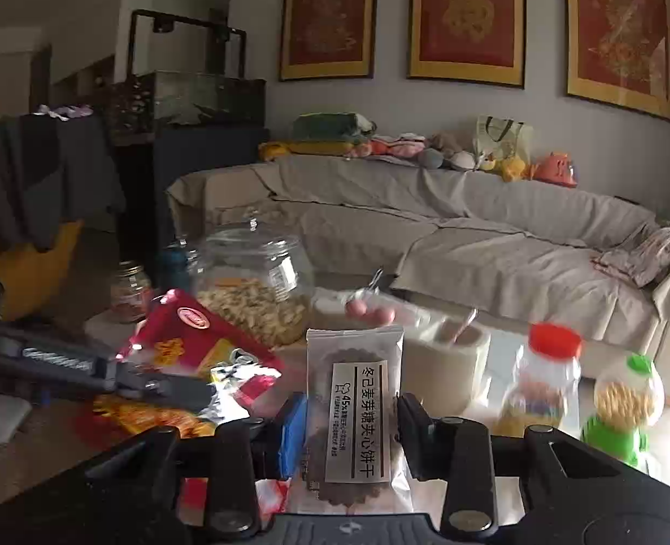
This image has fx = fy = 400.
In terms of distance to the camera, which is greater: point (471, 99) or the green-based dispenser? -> Point (471, 99).
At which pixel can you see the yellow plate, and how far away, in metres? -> Yellow plate not visible.
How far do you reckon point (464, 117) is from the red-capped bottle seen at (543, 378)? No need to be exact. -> 2.0 meters.
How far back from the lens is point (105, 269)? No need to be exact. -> 2.3 meters.
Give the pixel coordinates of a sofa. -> (481, 222)
